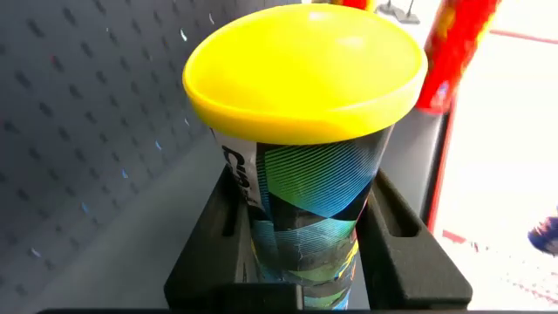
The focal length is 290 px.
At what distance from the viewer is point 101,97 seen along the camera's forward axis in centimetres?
24.6

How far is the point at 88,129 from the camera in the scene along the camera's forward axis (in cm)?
24.5

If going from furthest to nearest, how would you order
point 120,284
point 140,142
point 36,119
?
point 140,142, point 120,284, point 36,119

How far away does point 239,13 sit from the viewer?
1.231 ft

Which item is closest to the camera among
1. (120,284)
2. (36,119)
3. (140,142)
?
(36,119)

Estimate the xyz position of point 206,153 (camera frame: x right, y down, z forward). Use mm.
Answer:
(-90, -14, 363)

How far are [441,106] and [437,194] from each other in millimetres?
158

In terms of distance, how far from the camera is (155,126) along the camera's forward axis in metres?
0.309

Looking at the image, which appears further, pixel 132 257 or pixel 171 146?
pixel 171 146

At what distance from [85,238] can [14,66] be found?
15.8 centimetres

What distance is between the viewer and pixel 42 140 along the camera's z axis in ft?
0.708

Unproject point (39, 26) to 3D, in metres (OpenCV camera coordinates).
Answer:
(-0.160, -0.094, 0.193)

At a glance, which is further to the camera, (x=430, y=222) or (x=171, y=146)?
(x=171, y=146)

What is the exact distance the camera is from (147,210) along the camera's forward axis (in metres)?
0.303

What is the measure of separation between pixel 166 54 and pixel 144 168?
12.3 cm

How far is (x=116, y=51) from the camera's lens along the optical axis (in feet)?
0.803

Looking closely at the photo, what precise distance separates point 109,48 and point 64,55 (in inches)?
1.42

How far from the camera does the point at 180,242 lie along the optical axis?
277 mm

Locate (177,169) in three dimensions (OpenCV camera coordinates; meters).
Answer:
(-0.119, 0.006, 0.342)

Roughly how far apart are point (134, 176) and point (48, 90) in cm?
11.7

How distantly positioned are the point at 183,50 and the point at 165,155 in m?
0.120

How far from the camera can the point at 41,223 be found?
0.233m
